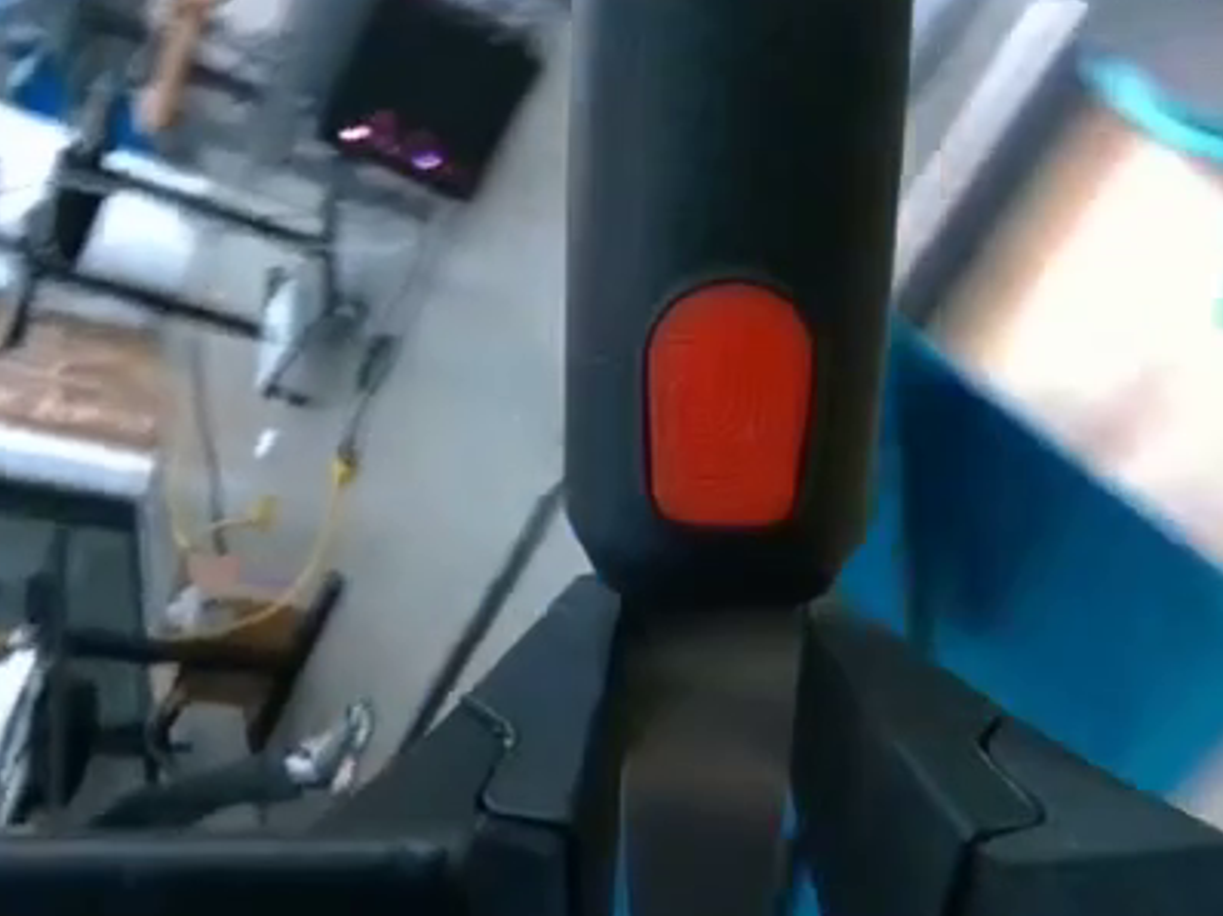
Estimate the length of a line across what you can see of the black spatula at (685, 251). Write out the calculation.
Actual size ~ 2.4 cm
Endpoints: (573, 247), (886, 259)
Size in pixels = sqrt((886 - 573)**2 + (259 - 247)**2) = 313 px
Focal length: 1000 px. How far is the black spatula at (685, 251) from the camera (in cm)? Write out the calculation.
Depth = focal length * actual size / size in pixels = 1000 * 2.4 / 313 = 7.7 cm
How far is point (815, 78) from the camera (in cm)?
6.9
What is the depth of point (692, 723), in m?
0.092
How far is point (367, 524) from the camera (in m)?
2.996
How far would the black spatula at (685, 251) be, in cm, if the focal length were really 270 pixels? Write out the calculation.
Depth = focal length * actual size / size in pixels = 270 * 2.4 / 313 = 2.1 cm
